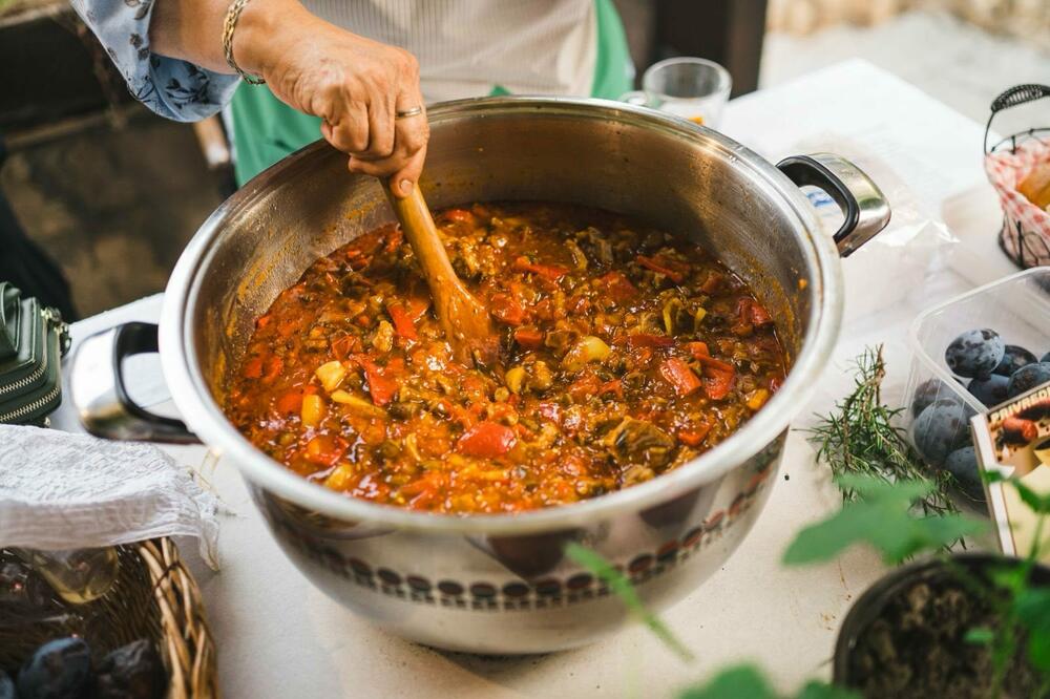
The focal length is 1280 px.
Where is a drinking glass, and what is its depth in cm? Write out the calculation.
Location: (685, 89)
Edge pixels: (623, 94), (729, 91)
Apparent size = √((729 - 623)² + (94 - 91)²) = 106 px
Real size ≈ 10.1 cm
Depth = focal length × real size / apparent size = 1280 × 10.1 / 106 = 122.0 cm
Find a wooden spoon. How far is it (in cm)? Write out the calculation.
Location: (445, 284)
Edge pixels: (389, 182), (485, 364)
Apparent size = √((485 - 389)² + (364 - 182)²) = 206 px
Real size ≈ 13.9 cm
Depth = focal length × real size / apparent size = 1280 × 13.9 / 206 = 86.4 cm
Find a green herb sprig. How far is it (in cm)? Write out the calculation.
Location: (875, 440)
Edge pixels: (845, 398), (927, 513)
Apparent size = √((927 - 845)² + (513 - 398)²) = 141 px
Real size ≈ 9.4 cm
Depth = focal length × real size / apparent size = 1280 × 9.4 / 141 = 85.3 cm
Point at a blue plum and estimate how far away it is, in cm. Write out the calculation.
Location: (941, 430)
Edge pixels: (926, 462), (956, 399)
Apparent size = √((956 - 926)² + (462 - 399)²) = 70 px
Real size ≈ 4.4 cm
Depth = focal length × real size / apparent size = 1280 × 4.4 / 70 = 80.5 cm
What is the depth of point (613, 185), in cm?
93.1
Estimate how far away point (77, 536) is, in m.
0.763
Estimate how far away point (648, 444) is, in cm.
77.5
